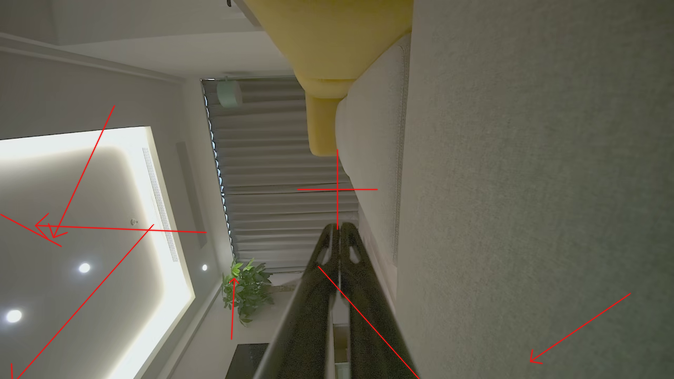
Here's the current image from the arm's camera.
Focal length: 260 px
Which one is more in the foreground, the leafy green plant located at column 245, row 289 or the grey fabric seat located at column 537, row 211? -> grey fabric seat
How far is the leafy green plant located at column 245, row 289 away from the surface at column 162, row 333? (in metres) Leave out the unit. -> 0.98
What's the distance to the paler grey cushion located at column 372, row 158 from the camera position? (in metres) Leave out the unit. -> 0.70
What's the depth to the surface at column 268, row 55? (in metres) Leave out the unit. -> 2.13
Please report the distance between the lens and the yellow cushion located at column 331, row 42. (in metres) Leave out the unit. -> 0.67
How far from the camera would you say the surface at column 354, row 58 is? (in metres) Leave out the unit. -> 0.86
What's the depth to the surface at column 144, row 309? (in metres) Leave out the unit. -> 2.47
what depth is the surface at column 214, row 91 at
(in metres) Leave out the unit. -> 3.37
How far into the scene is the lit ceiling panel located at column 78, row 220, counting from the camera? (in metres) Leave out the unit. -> 1.80
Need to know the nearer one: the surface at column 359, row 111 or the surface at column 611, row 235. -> surface at column 611, row 235
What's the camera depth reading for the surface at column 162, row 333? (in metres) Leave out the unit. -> 2.51
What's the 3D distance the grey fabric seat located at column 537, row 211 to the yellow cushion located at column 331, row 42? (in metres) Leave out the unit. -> 0.70
